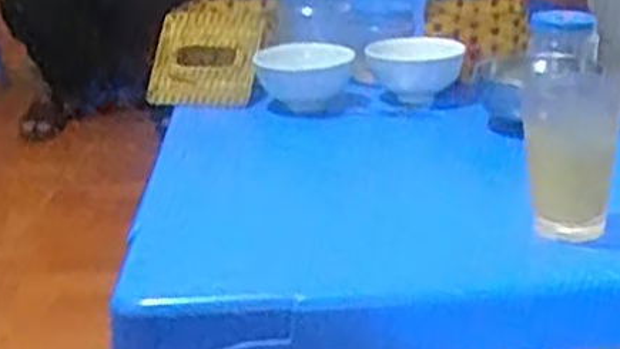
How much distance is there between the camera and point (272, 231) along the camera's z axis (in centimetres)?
116.7

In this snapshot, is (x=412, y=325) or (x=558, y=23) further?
(x=558, y=23)

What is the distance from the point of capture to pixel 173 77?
1.213 metres

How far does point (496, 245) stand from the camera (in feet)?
3.254

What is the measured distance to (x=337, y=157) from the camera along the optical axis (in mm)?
1180

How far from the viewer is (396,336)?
712 millimetres

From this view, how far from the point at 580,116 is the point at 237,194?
43.9 centimetres

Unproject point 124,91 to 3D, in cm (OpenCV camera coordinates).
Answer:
(-47.7, -21.3, 276.5)

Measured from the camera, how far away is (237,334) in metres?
0.747

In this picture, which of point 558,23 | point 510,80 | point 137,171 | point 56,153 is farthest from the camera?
point 56,153

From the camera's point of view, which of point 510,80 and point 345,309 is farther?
point 510,80

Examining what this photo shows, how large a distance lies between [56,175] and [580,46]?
1.888 metres

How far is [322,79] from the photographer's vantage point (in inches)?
47.75

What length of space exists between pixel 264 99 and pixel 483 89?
0.255 meters

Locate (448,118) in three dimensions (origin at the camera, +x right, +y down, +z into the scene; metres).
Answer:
(0.151, -0.061, 1.135)

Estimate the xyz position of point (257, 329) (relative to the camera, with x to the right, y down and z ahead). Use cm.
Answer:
(-3.7, 11.1, 74.4)

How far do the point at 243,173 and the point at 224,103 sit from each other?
0.082 meters

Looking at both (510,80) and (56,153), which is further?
(56,153)

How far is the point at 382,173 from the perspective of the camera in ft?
3.832

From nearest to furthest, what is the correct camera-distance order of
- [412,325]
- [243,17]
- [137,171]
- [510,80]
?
[412,325], [510,80], [243,17], [137,171]

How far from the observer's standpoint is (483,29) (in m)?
1.181

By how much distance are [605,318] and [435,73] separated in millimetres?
480

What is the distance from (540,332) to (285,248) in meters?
0.494
